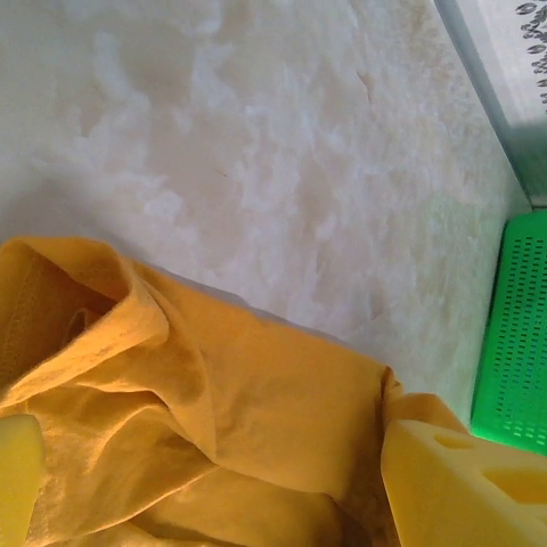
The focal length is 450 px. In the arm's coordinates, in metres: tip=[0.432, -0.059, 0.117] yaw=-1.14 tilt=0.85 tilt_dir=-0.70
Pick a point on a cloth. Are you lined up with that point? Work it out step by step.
Cloth: pixel (202, 422)
Spot straight below the gripper: (50, 362)
Gap right in the picture: about 0.067 m
Gap up in the picture: about -0.042 m
Picture right, in the arm's axes = (cos(yaw), sin(yaw)) = (cos(-1.14), sin(-1.14)) = (0.418, -0.909)
Picture up, in the arm's axes = (-sin(yaw), cos(yaw)) = (0.909, 0.418)
Move = gap right * picture right + gap up * picture up = 0.067 * (0.418, -0.909) + (-0.042) * (0.909, 0.418) = (-0.010, -0.078) m
Target = tip + move = (0.432, -0.059) + (-0.010, -0.078) = (0.422, -0.137) m
Distance to move = sqrt((-0.010)^2 + (-0.078)^2) = 0.079 m
Lined up (within 0.02 m)? 0.079 >= 0.02, so no
